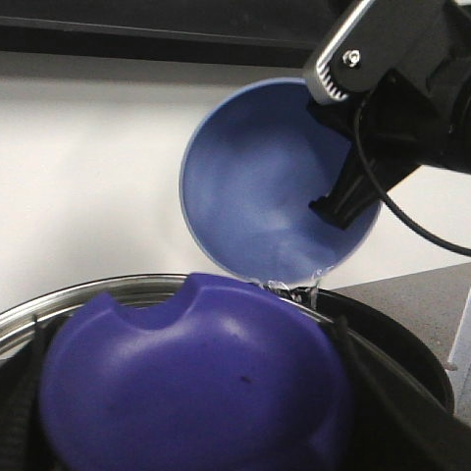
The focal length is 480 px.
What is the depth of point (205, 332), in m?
0.09
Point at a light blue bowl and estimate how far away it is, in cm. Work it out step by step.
Position in the image: (261, 187)
Edge pixels: (212, 112), (331, 269)
Span in pixels = √((331 − 212)² + (269 − 112)²) = 197 px
Actual span ≈ 13.6 cm
Distance from the camera = focal length × actual span ÷ span in pixels = 480 × 13.6 ÷ 197 = 33.1 cm
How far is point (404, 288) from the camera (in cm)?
69.0
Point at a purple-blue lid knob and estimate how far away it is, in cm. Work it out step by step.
Position in the image: (197, 384)
Edge pixels: (42, 372), (344, 372)
Span in pixels = 344 − 42 = 302 px
Actual span ≈ 5.4 cm
Distance from the camera = focal length × actual span ÷ span in pixels = 480 × 5.4 ÷ 302 = 8.6 cm
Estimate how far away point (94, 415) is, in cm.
8.2
